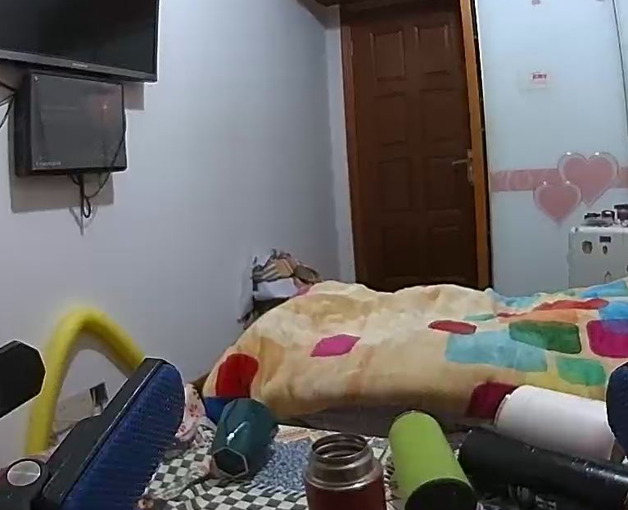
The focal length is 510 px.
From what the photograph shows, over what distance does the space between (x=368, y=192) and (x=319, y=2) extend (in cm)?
131.2

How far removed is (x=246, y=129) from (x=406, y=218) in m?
1.238

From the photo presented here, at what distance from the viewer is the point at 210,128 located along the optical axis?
6.924 ft

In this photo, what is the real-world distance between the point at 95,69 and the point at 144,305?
823mm

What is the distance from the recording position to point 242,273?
2317 millimetres

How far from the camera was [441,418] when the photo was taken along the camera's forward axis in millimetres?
793

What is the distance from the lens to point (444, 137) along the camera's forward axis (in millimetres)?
2918

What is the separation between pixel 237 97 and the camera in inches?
89.82

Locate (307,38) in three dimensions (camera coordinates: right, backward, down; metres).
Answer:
(-0.069, -2.912, -1.315)

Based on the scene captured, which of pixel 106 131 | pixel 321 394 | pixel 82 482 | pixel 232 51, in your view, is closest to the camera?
pixel 82 482

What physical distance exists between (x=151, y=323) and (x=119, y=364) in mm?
209

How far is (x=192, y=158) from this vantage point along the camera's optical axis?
78.62 inches

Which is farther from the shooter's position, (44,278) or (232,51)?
(232,51)

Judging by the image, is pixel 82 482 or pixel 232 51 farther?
pixel 232 51

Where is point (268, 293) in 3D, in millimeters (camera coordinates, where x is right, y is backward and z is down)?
(-207, -2268, 172)

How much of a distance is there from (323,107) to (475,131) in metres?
1.161

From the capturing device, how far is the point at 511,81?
2165 millimetres

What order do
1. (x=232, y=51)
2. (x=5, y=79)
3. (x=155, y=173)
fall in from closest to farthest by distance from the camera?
(x=5, y=79) < (x=155, y=173) < (x=232, y=51)

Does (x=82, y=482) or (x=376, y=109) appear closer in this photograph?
(x=82, y=482)

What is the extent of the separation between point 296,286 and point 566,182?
1339mm

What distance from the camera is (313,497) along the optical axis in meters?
0.342

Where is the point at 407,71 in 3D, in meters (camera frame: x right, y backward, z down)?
(0.560, -2.967, -1.139)

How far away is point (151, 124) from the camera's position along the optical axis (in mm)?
1779
